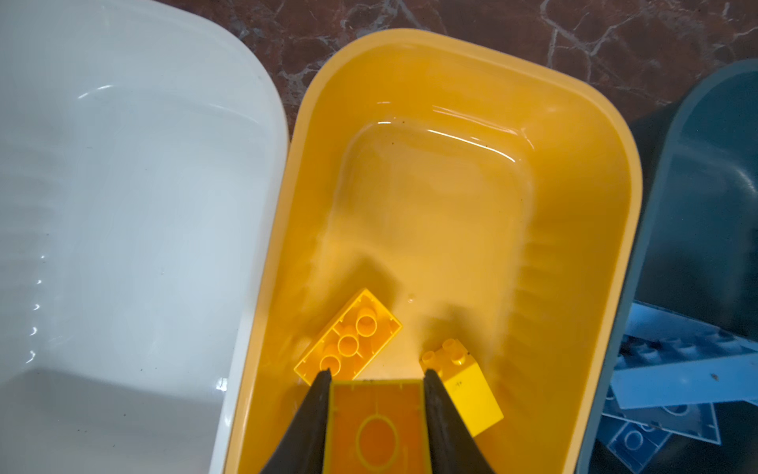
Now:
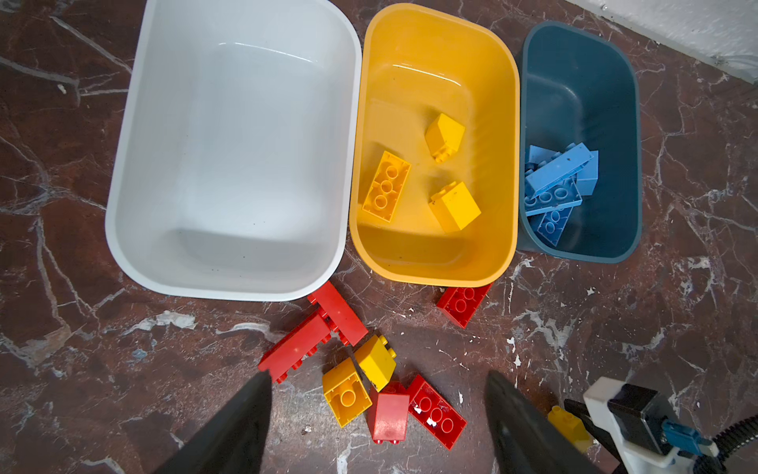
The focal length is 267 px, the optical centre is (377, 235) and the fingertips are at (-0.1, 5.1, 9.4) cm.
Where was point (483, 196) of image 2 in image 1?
[516, 377]
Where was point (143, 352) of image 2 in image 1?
out of view
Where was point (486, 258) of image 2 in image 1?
out of view
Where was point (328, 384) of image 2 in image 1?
out of view
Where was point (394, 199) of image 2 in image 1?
[356, 367]
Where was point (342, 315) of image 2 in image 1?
out of view
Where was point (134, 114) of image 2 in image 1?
out of view
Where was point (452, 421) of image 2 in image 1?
out of view
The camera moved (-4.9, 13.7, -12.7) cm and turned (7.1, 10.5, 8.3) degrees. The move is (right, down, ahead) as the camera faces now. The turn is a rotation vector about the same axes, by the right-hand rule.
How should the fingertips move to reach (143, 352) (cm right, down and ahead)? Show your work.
Same point in image 1: out of view, so can't triangulate
Estimated depth ≈ 23.2 cm
Right of the camera ≈ -20.5 cm
Down from the camera ≈ 9.5 cm
Offset = (right, down, depth) - fingertips = (-20.5, 9.5, 23.2) - (-0.1, 5.1, 9.4) = (-20.4, 4.4, 13.8) cm
Between the fingers? no
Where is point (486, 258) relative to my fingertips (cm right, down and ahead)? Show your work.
Same point in image 1: out of view, so can't triangulate
Estimated depth ≈ 27.4 cm
Right of the camera ≈ 11.2 cm
Down from the camera ≈ 2.2 cm
Offset = (right, down, depth) - fingertips = (11.2, 2.2, 27.4) - (-0.1, 5.1, 9.4) = (11.3, -2.9, 18.0) cm
Between the fingers? no
